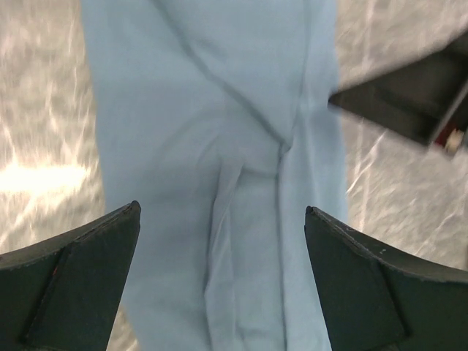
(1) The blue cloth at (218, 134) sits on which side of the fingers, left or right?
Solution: It's left for the blue cloth at (218, 134).
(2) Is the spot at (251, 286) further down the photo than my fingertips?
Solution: Yes.
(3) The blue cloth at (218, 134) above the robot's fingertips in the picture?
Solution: Yes.
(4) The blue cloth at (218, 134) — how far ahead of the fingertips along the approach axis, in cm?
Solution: Around 13.2 centimeters to go.
